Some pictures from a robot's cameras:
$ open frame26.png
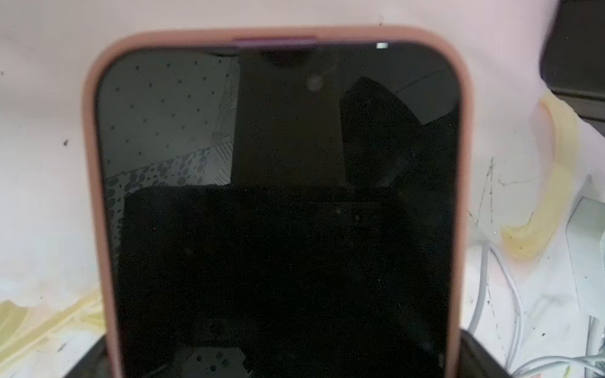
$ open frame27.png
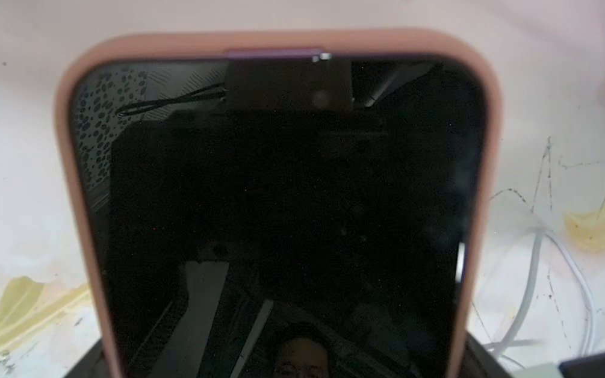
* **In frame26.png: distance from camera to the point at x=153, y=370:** 0.084 m
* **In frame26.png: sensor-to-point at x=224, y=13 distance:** 0.160 m
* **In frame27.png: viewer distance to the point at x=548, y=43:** 0.262 m
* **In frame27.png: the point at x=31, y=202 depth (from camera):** 0.146 m
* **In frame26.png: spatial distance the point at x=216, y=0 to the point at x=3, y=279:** 0.122 m
